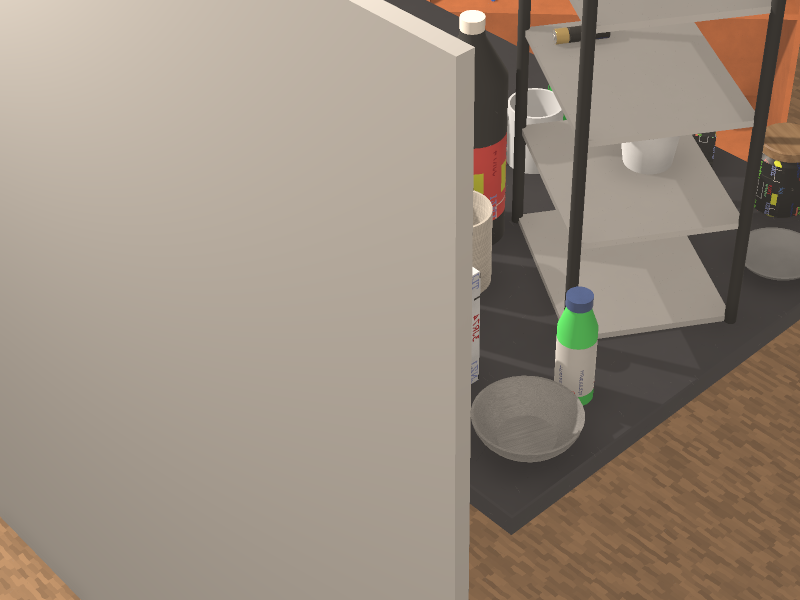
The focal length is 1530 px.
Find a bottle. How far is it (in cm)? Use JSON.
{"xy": [577, 344], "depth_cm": 166.0}
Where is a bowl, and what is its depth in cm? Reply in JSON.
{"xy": [774, 253], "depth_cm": 192.0}
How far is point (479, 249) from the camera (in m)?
1.832
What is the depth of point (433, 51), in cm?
117.9
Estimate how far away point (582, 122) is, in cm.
159.8
